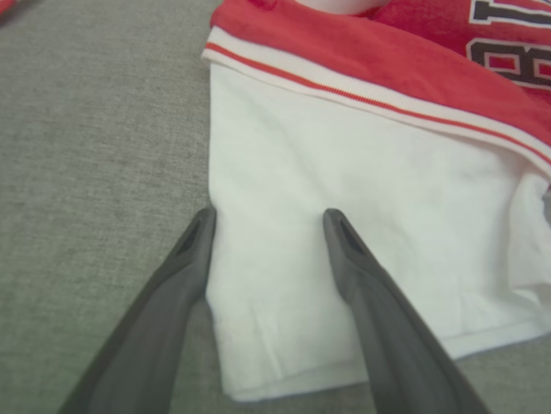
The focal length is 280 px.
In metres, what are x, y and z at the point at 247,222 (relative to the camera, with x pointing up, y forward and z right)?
(-0.006, 0.109, -0.011)

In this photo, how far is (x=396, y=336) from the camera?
0.204 ft

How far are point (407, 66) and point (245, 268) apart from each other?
4.88 inches

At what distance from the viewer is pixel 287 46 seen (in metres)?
0.14

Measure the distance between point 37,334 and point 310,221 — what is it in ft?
0.32

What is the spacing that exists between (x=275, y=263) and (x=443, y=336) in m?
0.07

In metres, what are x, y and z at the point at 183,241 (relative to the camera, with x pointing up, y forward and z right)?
(-0.010, 0.084, -0.027)

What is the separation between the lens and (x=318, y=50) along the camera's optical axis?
0.14 m

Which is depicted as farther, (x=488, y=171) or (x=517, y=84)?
(x=517, y=84)

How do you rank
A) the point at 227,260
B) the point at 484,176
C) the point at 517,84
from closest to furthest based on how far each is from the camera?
the point at 227,260 < the point at 484,176 < the point at 517,84

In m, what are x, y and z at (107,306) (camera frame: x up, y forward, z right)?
(-0.033, 0.092, -0.055)

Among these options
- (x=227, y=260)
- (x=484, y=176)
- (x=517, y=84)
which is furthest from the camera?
(x=517, y=84)

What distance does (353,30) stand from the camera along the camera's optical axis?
138 millimetres

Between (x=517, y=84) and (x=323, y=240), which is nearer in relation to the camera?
(x=323, y=240)

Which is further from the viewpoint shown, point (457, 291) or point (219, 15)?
point (219, 15)

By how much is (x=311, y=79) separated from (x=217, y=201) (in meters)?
0.08

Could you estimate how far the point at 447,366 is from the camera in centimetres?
5.5

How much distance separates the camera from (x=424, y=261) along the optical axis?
0.11 meters

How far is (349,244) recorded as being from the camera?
0.09 meters

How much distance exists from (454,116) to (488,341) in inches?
3.76

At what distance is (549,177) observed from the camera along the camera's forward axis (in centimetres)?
11.4

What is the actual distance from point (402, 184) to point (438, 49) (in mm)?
82

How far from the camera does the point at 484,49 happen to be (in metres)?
0.15
